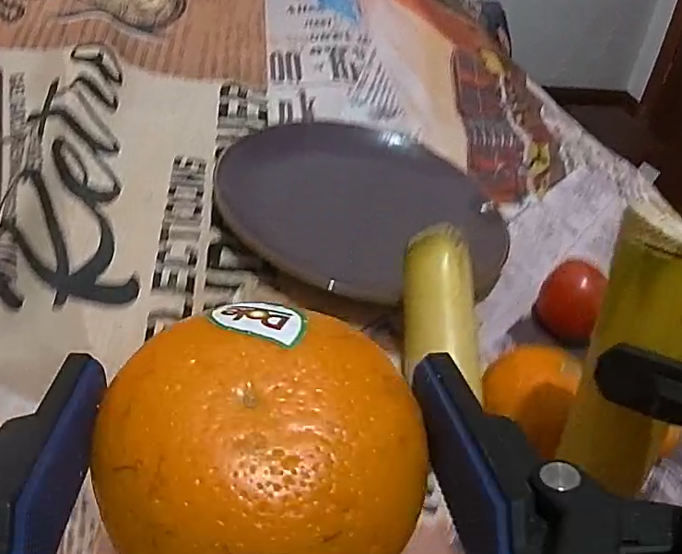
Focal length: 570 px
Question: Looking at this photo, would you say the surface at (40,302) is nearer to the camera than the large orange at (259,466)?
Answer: no

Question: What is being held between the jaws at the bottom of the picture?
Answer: It's an orange with a sticker on it.

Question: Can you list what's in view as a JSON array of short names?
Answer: ["orange in the gripper", "orange on the table", "plate", "round red object", "yellow-green cylindrical object in the middle", "yellow-green cylindrical object on the right", "printed tablecloth", "gripper jaws"]

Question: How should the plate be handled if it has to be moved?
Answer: Grip it firmly by the rim and keep it level so it doesn't slip or chip.

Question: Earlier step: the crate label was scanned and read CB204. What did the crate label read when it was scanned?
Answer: CB204

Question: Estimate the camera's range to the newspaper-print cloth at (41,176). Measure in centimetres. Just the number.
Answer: 30.7

